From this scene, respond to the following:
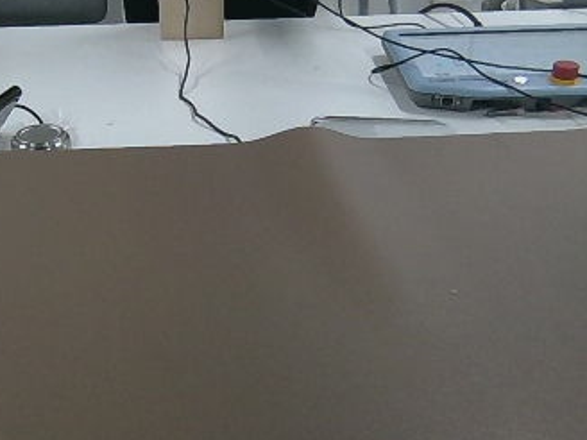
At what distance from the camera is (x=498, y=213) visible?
0.565 m

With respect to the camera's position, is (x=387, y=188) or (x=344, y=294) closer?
(x=344, y=294)

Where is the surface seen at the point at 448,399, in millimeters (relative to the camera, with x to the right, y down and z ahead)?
(72, 85, 403)

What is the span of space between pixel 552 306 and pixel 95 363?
9.85 inches

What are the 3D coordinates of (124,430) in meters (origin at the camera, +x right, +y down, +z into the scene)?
(-0.077, 0.096, 0.373)

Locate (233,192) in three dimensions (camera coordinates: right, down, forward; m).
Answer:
(-0.042, -0.019, 0.578)

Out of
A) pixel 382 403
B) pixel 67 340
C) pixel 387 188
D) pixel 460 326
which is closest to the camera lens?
pixel 382 403

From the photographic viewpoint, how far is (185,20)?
1200 mm

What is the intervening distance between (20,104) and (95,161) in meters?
0.333

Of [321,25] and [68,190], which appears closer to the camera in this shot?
[68,190]

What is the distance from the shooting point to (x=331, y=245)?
0.519 m

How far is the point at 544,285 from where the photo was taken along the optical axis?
0.493 metres

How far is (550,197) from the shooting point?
1.930 ft

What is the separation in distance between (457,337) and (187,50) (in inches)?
30.67

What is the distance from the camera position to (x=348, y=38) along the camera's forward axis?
1238 millimetres

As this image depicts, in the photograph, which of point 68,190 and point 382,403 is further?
point 68,190

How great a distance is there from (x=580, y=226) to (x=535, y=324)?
4.77 inches

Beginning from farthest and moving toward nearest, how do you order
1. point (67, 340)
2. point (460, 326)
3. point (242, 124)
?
point (242, 124), point (460, 326), point (67, 340)

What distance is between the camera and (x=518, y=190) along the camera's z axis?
23.40 inches

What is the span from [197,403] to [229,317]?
70 millimetres

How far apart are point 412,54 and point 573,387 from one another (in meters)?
0.730

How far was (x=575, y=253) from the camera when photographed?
52.6 centimetres

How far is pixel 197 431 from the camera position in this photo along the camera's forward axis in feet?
1.229
